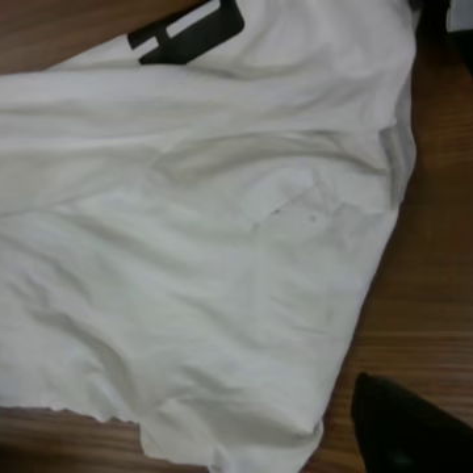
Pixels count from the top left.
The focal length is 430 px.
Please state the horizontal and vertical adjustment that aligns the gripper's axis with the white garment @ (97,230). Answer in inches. 3.0 inches left, then 3.2 inches down
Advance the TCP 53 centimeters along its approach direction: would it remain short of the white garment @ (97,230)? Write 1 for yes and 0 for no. 0
